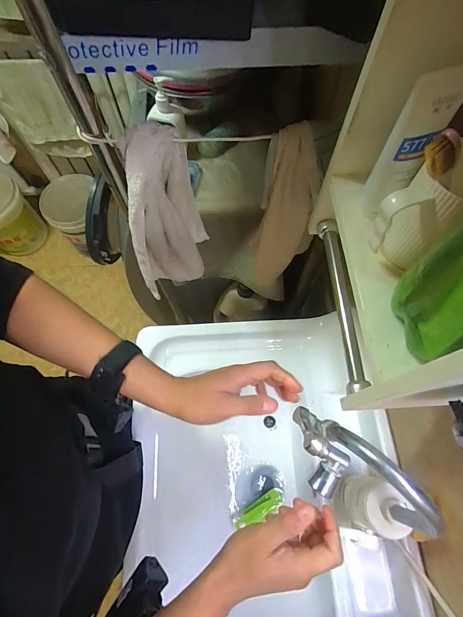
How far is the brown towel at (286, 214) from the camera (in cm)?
59.5
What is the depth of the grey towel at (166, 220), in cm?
59.4
